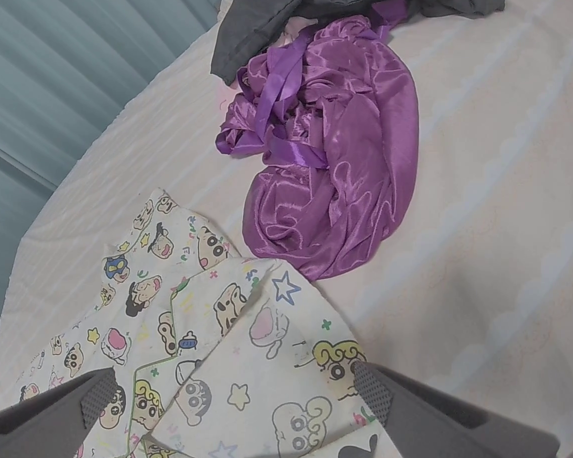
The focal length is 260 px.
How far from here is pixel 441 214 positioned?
0.189 m

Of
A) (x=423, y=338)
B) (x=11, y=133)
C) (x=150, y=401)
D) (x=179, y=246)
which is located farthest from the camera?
(x=11, y=133)

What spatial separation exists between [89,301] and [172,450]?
289 millimetres

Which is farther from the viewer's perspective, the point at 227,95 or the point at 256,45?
the point at 227,95

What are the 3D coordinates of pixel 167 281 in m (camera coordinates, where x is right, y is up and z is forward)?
(-0.126, -0.057, 0.254)

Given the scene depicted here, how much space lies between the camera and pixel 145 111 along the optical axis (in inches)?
27.33

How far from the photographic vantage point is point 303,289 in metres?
0.191

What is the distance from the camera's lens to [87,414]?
0.180ft

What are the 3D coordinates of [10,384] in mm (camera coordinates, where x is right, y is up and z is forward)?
(-658, -390, 337)

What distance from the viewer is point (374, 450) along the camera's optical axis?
4.74 inches

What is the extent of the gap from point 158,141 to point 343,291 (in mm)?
495

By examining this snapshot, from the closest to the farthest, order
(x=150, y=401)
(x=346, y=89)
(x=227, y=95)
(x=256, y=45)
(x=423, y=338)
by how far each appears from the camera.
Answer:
(x=423, y=338), (x=150, y=401), (x=346, y=89), (x=256, y=45), (x=227, y=95)

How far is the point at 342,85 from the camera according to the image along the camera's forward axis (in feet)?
0.893

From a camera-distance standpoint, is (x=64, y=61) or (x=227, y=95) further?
(x=64, y=61)

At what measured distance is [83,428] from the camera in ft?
0.170

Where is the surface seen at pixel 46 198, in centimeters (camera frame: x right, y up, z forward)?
(-138.8, 20.4, 110.6)

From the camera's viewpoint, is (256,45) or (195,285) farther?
(256,45)

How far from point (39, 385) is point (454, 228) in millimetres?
618

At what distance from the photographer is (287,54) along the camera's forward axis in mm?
267

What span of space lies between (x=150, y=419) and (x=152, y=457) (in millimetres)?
36

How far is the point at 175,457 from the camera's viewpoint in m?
0.158

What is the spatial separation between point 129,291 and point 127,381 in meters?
0.116

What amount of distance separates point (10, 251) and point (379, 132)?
2.083 m
